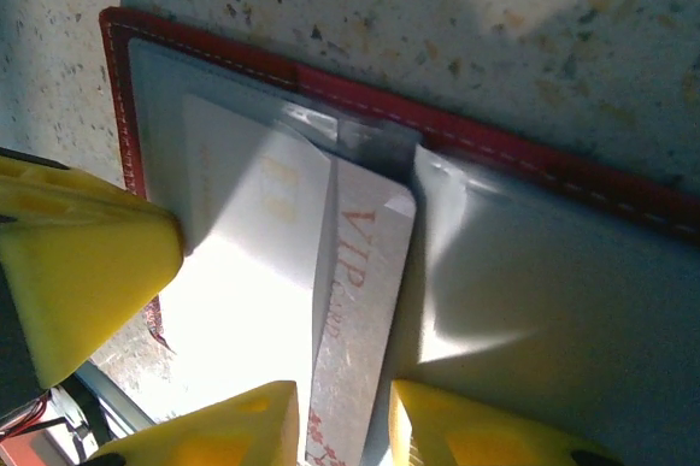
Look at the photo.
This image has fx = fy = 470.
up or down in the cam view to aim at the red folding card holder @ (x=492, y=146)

Up

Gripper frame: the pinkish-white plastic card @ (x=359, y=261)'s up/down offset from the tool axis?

0.031 m up

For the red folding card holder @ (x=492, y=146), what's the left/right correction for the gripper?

0.019 m to the right

